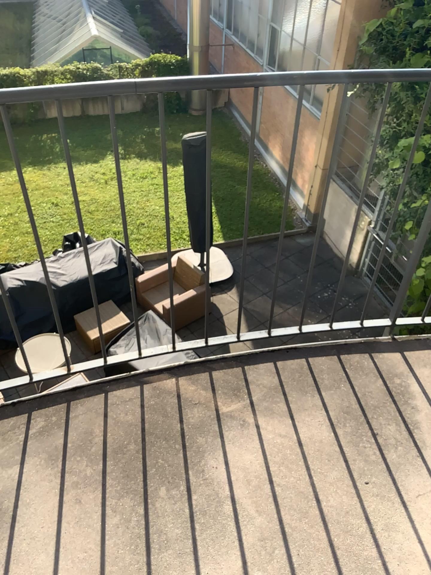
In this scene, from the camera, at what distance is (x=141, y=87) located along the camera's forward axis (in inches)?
47.2

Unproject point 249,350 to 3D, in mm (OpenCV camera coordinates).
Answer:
(127, 249, 1860)

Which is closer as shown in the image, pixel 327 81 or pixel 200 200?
pixel 327 81

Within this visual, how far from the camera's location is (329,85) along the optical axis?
131 centimetres

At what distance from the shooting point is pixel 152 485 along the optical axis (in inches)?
57.0

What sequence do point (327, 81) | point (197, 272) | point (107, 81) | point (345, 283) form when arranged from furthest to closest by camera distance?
point (345, 283), point (197, 272), point (327, 81), point (107, 81)

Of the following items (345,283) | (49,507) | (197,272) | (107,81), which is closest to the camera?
(107,81)

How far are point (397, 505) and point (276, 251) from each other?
2.89 feet

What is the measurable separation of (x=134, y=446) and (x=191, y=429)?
191mm

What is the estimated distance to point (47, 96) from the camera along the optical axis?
1.16 m

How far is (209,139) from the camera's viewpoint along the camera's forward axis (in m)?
1.42

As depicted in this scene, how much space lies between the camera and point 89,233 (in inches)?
62.2

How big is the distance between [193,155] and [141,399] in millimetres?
859

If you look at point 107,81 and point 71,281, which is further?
point 71,281

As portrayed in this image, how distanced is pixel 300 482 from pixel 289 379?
1.31ft

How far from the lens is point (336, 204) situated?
1568 millimetres

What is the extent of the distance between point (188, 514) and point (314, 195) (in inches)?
40.1

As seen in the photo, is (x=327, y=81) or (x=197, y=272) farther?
(x=197, y=272)

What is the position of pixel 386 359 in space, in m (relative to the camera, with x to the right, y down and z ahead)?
(0.66, 0.29, 1.87)

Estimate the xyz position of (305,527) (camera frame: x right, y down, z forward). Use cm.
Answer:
(25, 69, 138)

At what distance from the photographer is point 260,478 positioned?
4.85 ft

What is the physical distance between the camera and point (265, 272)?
5.61 ft

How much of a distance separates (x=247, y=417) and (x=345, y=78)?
3.60 feet
